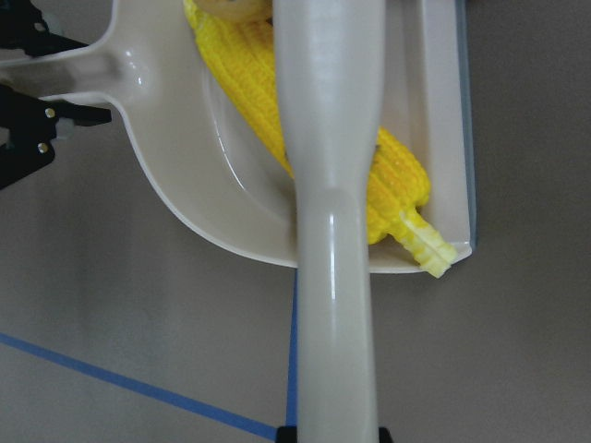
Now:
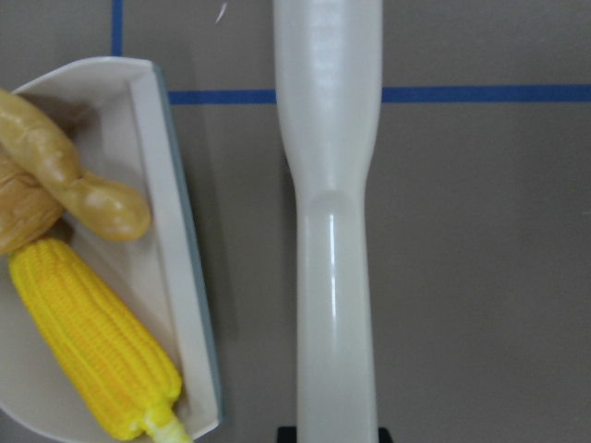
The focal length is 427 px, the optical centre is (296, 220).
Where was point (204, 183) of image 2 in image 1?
out of view
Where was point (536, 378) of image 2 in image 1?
out of view
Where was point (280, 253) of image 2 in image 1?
out of view
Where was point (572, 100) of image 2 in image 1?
out of view
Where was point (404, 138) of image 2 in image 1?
out of view
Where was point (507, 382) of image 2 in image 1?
out of view
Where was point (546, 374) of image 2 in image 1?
out of view
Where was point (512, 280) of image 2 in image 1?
out of view
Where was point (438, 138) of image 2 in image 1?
out of view
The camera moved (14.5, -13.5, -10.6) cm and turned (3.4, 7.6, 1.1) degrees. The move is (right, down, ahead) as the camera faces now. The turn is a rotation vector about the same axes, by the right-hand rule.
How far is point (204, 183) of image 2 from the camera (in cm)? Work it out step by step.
In image 1: out of view, so can't triangulate
Estimated depth ≈ 32.7 cm
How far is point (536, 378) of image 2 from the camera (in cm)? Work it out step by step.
In image 1: out of view, so can't triangulate
Estimated depth ≈ 26.9 cm
